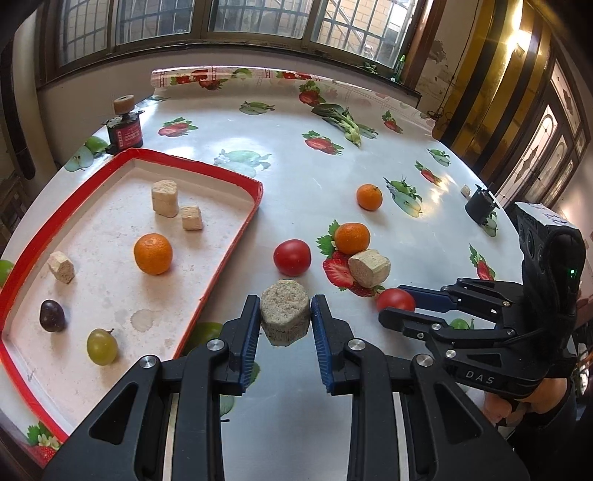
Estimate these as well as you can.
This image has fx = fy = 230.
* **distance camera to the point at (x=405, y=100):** 43.1 in
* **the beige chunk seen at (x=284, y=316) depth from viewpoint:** 4.1 in
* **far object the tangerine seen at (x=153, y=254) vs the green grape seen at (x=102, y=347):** the tangerine
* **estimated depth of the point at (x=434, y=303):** 6.5 in
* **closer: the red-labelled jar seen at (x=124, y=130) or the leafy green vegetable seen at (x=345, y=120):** the red-labelled jar
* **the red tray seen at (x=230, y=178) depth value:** 9.4 in
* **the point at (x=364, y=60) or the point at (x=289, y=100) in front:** the point at (x=289, y=100)
